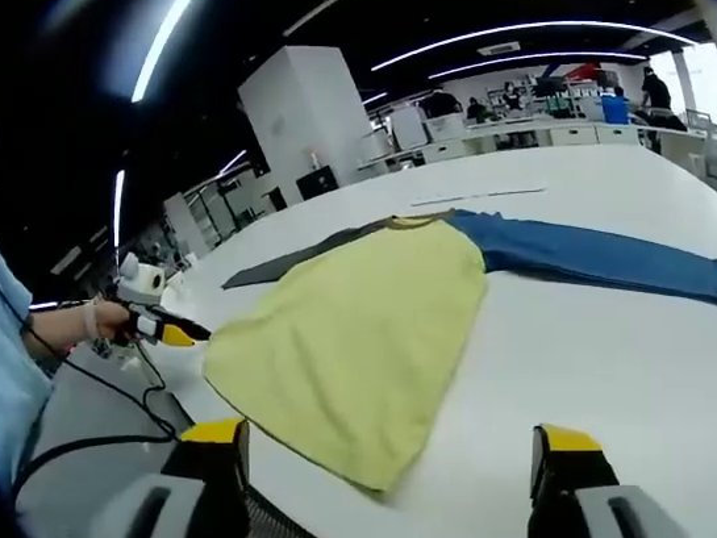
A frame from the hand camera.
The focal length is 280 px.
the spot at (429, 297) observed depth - 0.26 meters
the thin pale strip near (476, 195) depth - 0.51 meters
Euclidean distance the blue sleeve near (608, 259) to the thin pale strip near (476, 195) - 0.34 meters
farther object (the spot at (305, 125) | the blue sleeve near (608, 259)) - the spot at (305, 125)
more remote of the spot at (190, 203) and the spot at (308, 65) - the spot at (190, 203)
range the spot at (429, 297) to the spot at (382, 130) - 2.52 meters
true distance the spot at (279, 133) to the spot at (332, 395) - 3.28 meters
